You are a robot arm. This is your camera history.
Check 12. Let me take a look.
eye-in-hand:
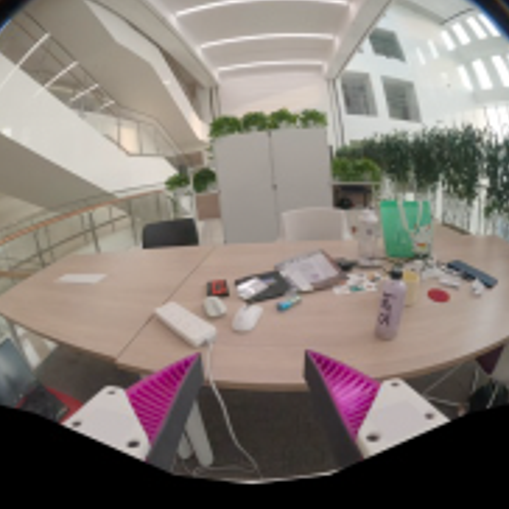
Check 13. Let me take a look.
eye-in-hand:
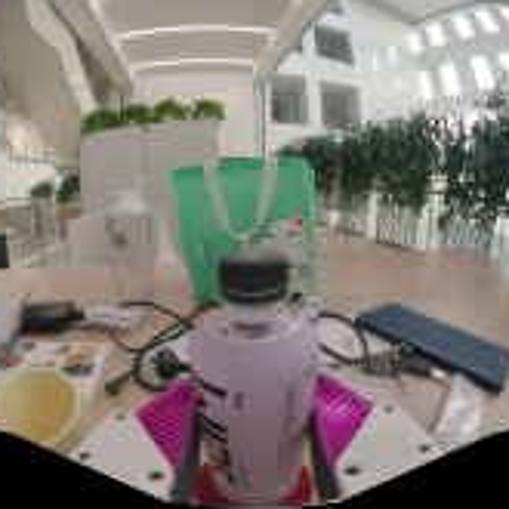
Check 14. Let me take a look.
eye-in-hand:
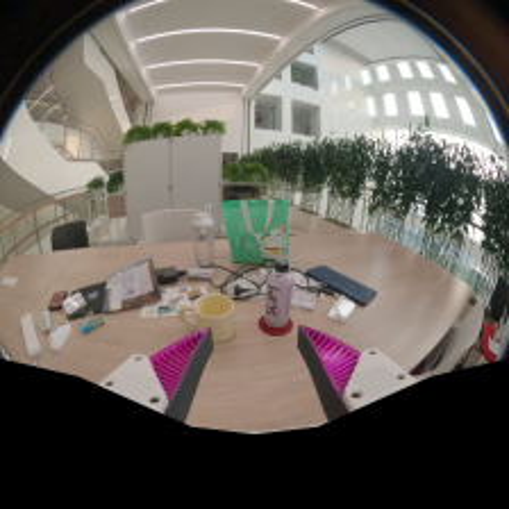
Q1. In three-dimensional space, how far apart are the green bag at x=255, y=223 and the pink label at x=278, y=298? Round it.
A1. That's roughly 39 cm.

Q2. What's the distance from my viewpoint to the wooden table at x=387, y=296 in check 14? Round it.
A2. Maybe 60 cm.

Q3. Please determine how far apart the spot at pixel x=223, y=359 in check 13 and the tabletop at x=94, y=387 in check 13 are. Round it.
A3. Roughly 26 cm.

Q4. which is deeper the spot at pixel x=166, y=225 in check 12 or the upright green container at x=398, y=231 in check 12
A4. The spot at pixel x=166, y=225 in check 12, I'd say.

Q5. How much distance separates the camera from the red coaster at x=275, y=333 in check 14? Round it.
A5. Close to 46 cm.

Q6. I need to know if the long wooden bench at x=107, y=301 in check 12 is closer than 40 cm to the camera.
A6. no

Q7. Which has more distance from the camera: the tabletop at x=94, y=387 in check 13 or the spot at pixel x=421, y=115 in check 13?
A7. The spot at pixel x=421, y=115 in check 13 is further away.

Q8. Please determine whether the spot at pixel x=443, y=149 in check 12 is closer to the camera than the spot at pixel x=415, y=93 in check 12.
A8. yes

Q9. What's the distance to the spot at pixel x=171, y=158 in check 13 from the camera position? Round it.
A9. 258 cm.

